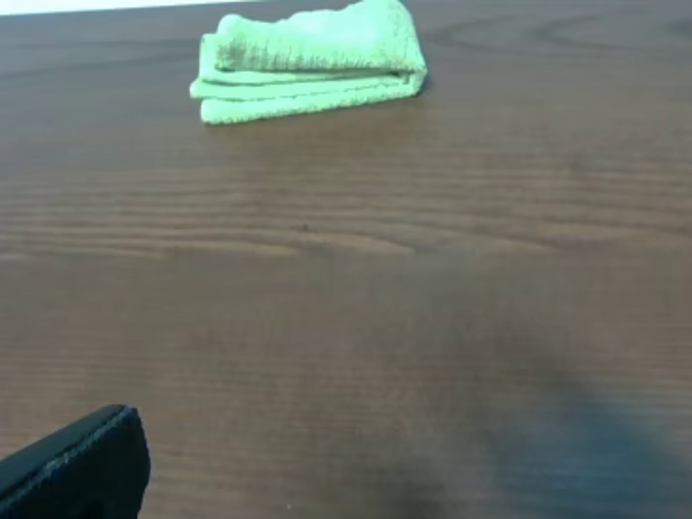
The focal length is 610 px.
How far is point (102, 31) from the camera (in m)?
0.57
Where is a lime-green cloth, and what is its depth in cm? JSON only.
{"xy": [326, 59], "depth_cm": 41.9}
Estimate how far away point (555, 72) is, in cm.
45.4
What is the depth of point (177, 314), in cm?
30.3
